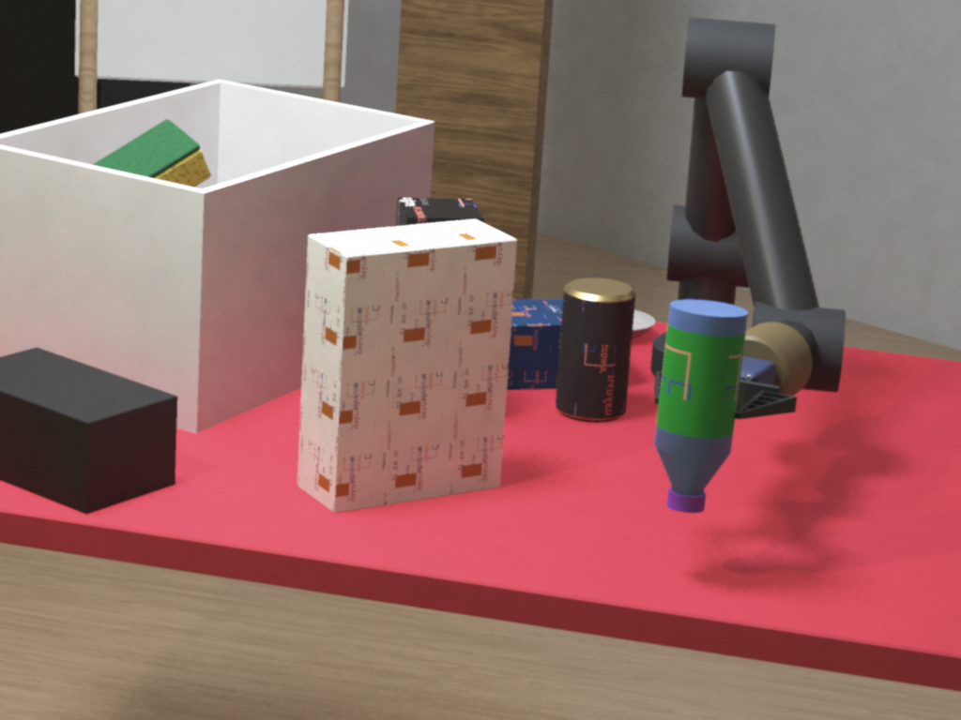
From the camera's viewpoint, the farther of the bottle at 698,396 and the can at 595,350 is the can.
Along the camera's viewing axis, the box at 83,432 is 7 feet out.
The distance from the camera to the spot at 743,149 is 8 feet.
Looking through the camera, the spot at 209,391 is about 8 feet away.
Along the camera's viewing axis, the spot at 132,204 is 8 feet out.
Measured from the camera, the spot at 737,311 is 7 feet away.
The scene depth at the spot at 649,306 is 17 feet.
The 3D distance between the box at 83,432 and the spot at 65,291 comes to 1 foot.
